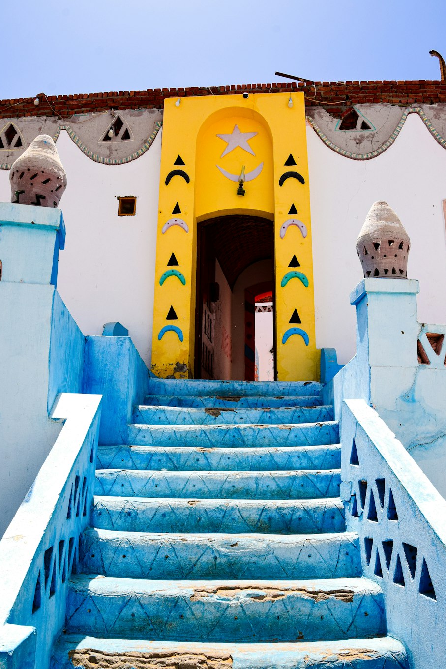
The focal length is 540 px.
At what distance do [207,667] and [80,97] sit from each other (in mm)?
8388

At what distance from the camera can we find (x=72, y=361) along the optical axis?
4.11 m

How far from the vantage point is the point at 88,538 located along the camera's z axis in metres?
3.05

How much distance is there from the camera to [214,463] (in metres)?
3.97

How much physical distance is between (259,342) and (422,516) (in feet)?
62.2

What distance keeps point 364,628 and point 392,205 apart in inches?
251

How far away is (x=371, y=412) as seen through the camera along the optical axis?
11.7ft

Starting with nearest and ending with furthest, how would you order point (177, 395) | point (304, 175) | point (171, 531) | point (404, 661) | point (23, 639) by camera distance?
point (23, 639) → point (404, 661) → point (171, 531) → point (177, 395) → point (304, 175)

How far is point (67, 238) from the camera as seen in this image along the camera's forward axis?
795cm

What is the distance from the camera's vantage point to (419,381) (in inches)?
151

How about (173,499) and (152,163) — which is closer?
(173,499)

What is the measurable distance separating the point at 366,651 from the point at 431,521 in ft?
2.27

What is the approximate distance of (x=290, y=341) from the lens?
7297 millimetres

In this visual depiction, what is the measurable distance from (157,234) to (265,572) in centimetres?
569

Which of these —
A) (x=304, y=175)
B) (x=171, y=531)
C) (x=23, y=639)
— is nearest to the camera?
(x=23, y=639)

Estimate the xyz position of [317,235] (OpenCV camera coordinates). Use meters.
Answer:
(1.35, -1.40, 7.75)

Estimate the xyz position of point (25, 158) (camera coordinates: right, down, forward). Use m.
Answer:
(-1.40, -1.25, 3.85)

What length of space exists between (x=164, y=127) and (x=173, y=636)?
726cm

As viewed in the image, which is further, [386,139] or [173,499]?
[386,139]

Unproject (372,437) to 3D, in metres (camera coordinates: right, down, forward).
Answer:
(0.88, 0.61, 3.19)

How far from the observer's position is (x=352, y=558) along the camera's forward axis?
123 inches

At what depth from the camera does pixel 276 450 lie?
4050 mm
